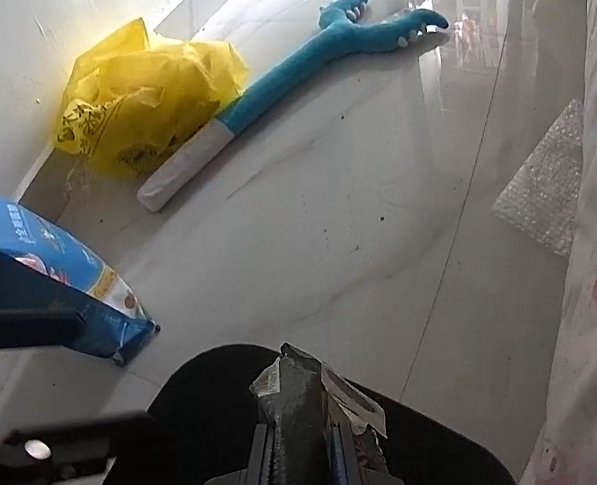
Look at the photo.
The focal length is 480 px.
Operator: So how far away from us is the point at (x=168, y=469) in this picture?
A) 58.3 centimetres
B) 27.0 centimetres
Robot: B)
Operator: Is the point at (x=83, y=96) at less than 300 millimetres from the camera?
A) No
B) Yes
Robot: A)
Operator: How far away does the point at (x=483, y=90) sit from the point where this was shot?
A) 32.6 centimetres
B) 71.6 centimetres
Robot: B)
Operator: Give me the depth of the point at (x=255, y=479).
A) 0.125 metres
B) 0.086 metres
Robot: B)
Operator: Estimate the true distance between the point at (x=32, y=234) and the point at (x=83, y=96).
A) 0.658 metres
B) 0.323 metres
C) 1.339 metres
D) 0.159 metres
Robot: B)
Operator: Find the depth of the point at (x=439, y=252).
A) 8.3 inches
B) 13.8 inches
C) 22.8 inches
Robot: C)
